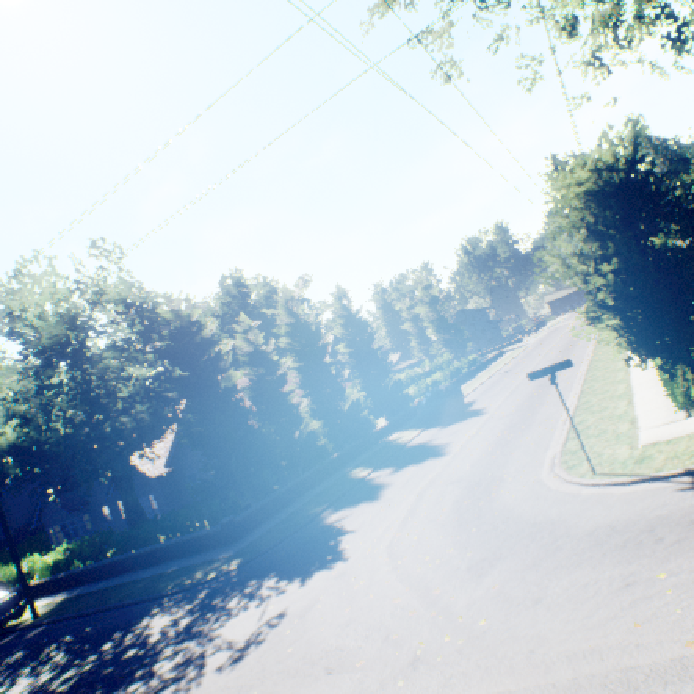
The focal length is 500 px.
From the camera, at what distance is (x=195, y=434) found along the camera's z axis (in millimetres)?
22937

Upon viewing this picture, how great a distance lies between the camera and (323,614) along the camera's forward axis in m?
9.66

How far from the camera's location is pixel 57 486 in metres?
23.1

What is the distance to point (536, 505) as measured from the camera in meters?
10.4

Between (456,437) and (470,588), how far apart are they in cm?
1362

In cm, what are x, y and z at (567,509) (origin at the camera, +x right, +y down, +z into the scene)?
(428, 315, 949)

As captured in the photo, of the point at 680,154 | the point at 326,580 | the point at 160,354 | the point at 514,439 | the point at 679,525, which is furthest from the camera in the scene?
the point at 680,154

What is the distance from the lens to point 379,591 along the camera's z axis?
9580 millimetres

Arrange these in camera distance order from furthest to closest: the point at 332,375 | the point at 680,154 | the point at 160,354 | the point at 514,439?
the point at 680,154, the point at 332,375, the point at 160,354, the point at 514,439

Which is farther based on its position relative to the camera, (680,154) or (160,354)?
(680,154)

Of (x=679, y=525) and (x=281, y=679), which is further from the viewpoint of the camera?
(x=281, y=679)

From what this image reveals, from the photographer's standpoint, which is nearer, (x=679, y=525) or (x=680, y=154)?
(x=679, y=525)

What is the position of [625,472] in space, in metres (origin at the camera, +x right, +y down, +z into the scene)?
(5.64, 2.53, 9.84)

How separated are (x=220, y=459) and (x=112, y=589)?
6.08 metres

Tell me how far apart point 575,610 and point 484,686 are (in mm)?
1598

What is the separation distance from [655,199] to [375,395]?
1087 inches

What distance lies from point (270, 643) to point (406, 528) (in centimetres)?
429

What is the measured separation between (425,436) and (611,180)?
18491 millimetres

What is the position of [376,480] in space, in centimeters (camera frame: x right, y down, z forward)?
(124, 528, 1991)

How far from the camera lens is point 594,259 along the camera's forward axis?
29.9ft

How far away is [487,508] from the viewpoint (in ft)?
37.5

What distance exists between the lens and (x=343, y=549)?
42.8 ft

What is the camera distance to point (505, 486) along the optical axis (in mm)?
12454
